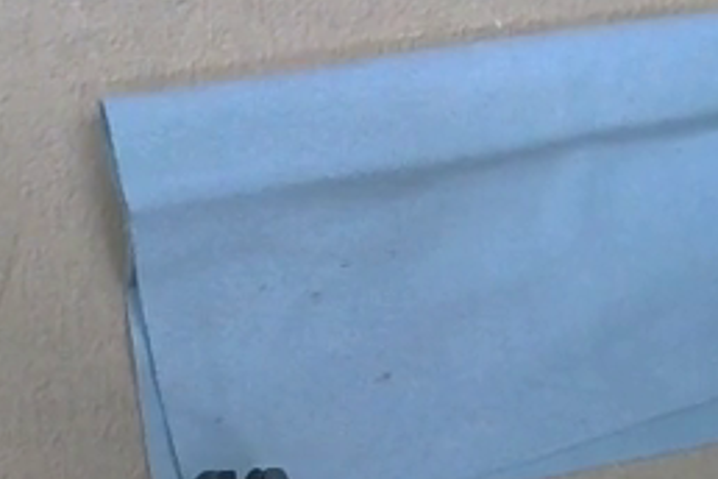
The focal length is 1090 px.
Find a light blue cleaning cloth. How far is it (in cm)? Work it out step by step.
Position in the image: (460, 268)
Edges: (523, 38), (590, 467)
Size in the image = √((590 - 523)² + (467 - 38)²) = 434 px
Real size ≈ 6.7 cm
Distance from the camera = focal length × real size / size in the image = 1090 × 6.7 / 434 = 16.8 cm
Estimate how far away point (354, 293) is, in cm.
15.5
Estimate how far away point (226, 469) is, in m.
0.152
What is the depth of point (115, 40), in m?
0.144
